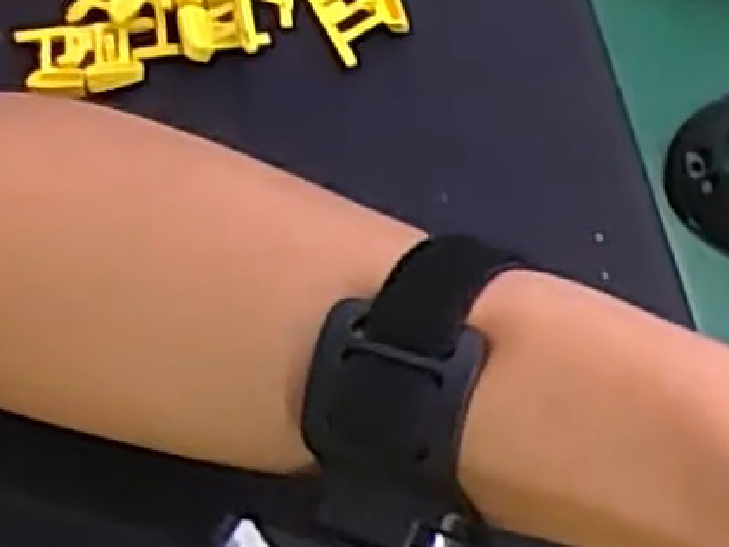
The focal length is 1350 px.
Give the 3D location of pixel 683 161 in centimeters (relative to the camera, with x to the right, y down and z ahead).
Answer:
(10.0, -3.5, 41.9)

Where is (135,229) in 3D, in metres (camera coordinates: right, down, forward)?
(-0.052, -0.010, 0.306)

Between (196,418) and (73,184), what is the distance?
0.061 metres

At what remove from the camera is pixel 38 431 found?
35.2 cm

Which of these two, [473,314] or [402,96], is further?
[402,96]

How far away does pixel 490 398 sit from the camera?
0.269m

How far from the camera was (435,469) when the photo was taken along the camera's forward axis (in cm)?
27.7

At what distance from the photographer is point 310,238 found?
0.300 metres

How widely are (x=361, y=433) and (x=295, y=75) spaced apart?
18.2 centimetres

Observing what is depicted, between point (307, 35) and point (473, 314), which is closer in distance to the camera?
point (473, 314)

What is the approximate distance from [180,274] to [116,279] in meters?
0.015

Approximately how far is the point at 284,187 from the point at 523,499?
0.092 m

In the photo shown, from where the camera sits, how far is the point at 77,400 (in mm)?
335

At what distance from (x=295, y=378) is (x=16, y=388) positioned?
8.7 cm

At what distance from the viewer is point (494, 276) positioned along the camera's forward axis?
0.283 metres

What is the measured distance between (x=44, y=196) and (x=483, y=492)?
0.400ft

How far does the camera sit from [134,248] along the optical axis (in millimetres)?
305

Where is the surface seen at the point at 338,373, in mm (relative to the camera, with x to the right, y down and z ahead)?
(-5, 21, 283)

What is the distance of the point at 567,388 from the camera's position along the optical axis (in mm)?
261

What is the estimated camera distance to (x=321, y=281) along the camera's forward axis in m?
0.295
